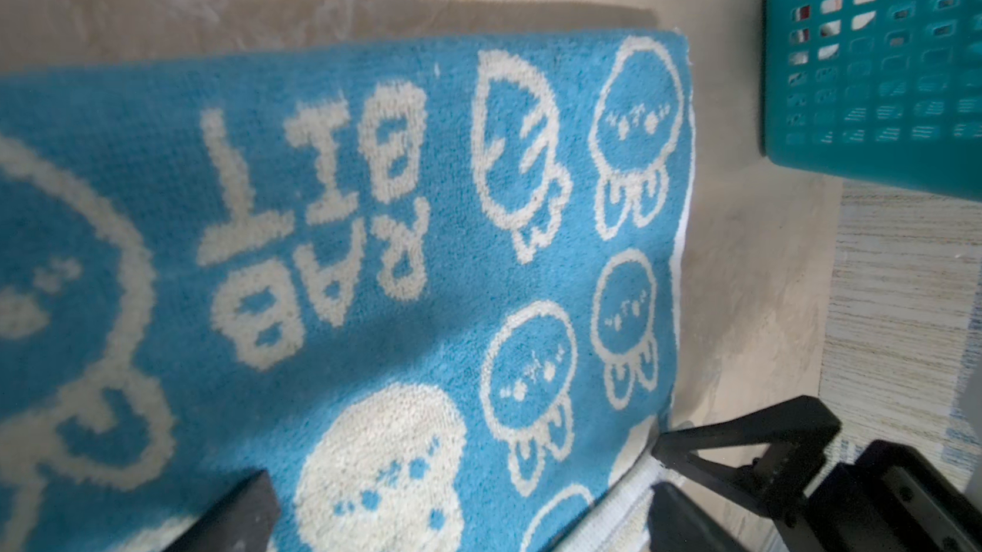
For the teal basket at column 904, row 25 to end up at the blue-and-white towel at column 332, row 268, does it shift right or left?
left
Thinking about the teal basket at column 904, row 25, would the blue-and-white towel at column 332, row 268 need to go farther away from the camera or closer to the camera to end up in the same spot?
farther
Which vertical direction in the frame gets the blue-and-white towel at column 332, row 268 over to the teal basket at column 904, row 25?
up
